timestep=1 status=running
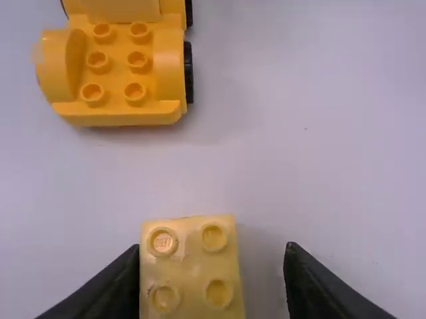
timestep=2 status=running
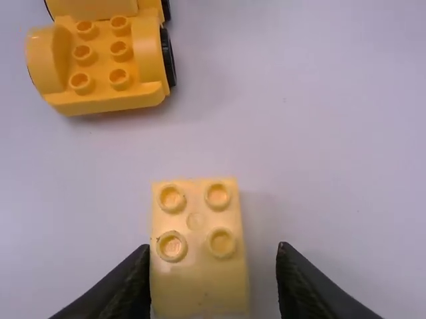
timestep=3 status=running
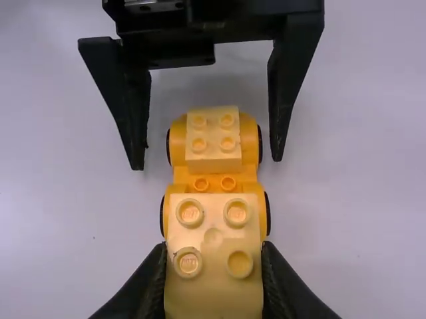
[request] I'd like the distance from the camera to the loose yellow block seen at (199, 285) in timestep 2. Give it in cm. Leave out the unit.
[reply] 7.9
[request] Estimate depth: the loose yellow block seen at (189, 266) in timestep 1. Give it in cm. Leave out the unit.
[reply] 8.2
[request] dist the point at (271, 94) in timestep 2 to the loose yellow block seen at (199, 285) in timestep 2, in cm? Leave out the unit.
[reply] 9.7
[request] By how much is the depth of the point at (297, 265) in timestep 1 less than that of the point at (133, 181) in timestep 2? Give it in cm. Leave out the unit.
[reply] 3.7
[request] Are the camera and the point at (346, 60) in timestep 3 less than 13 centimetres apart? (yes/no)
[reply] No.
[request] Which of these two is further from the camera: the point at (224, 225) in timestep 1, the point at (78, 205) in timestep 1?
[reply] point at (78, 205) in timestep 1
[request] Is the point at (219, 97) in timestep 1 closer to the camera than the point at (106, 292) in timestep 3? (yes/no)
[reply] Yes.
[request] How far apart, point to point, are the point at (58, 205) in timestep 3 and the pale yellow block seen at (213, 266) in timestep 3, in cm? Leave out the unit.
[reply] 14.1
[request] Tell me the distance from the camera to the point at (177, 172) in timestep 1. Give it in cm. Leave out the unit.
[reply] 11.4
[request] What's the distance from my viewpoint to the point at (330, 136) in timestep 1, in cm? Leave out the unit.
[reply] 12.4
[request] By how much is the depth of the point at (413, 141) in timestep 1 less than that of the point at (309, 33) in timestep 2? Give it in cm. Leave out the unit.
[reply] 2.5
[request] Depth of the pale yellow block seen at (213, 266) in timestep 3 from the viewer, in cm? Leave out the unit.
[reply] 8.4
